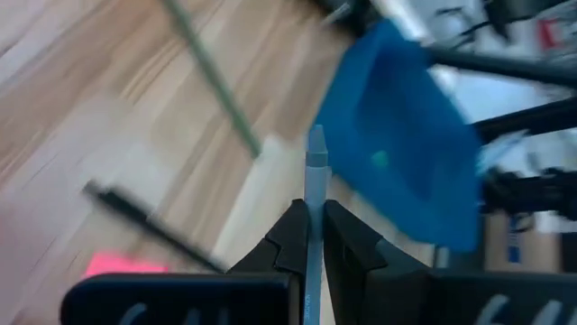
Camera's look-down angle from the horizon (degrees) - 51 deg
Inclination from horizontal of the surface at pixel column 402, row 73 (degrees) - 74 deg
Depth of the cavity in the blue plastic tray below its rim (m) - 0.07 m
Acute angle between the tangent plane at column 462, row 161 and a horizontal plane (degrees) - 80 deg
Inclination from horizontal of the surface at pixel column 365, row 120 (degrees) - 3 deg
